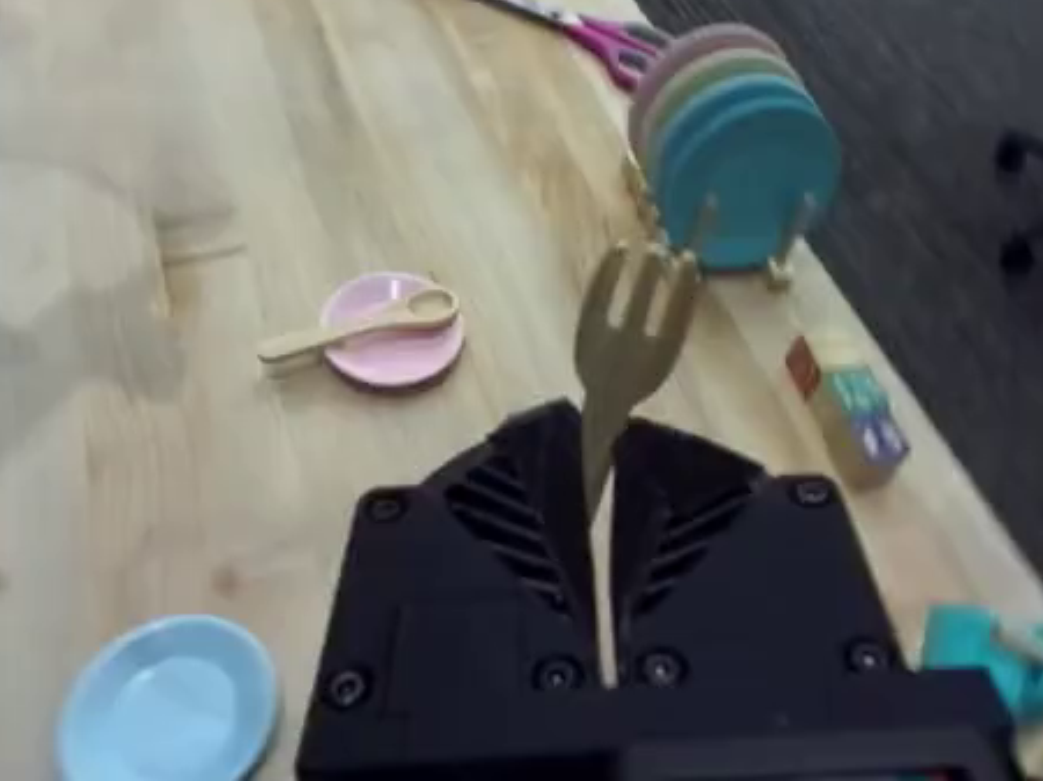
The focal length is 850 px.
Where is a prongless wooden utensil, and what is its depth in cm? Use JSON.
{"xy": [425, 309], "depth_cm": 47.8}
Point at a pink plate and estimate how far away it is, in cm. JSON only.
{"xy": [388, 360], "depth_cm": 46.1}
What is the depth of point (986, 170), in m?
2.196
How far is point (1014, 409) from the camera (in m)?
1.733
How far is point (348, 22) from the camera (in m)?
0.649
